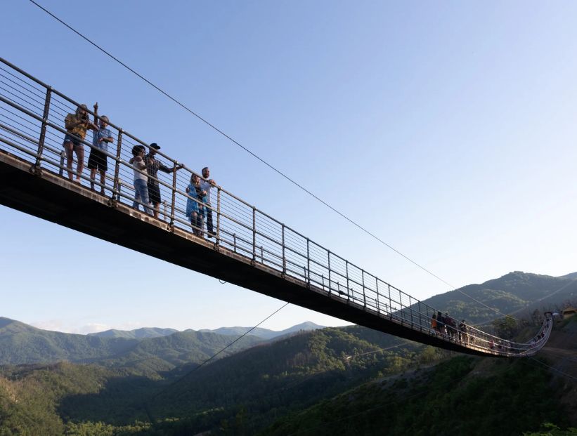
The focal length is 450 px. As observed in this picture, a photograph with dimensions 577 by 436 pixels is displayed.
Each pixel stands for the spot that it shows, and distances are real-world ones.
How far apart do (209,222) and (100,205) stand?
3.51 metres

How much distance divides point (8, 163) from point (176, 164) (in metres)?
4.41

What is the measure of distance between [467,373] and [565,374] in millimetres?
12116

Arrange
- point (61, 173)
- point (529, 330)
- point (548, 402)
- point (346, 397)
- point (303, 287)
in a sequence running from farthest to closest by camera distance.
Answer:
point (346, 397), point (529, 330), point (548, 402), point (303, 287), point (61, 173)

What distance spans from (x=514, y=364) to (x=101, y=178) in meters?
31.7

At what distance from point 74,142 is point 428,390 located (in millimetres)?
38486

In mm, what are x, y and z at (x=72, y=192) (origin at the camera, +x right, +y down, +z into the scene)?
(-4195, -490, 8625)

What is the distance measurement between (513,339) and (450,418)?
1548 centimetres

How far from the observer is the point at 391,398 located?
4281 centimetres

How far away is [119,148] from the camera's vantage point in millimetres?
9883

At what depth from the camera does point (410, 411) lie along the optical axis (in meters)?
37.2

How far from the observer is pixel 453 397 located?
3316 cm

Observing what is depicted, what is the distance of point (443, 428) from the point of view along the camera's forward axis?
30.7 metres

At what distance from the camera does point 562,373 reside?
2656 cm

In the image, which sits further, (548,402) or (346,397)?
(346,397)

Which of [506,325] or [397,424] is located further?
[506,325]

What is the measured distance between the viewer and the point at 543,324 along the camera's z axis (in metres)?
35.9

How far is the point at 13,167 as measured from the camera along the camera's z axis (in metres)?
7.67

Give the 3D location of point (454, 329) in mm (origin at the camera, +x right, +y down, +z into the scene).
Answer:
(9008, 6069, 24172)

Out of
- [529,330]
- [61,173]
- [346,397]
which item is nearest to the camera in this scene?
[61,173]

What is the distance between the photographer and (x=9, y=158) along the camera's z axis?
7.63 m

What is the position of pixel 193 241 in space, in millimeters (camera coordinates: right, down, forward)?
(-2373, 598, 11133)

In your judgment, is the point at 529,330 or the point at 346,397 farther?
the point at 346,397
